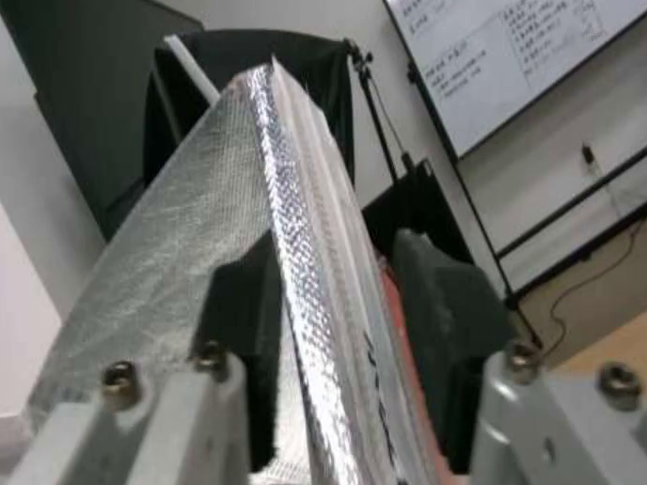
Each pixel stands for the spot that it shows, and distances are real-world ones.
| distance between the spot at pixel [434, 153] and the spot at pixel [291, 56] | 1.49 meters. |
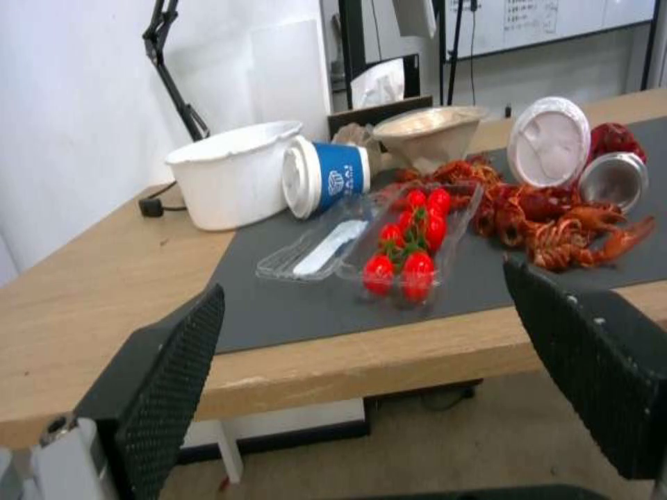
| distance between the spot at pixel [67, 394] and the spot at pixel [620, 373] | 0.34 meters. |
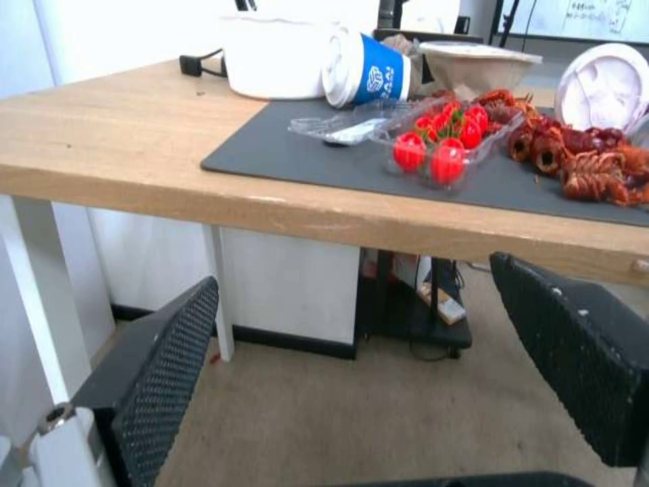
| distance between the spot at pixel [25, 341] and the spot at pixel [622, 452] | 1.17 meters. |
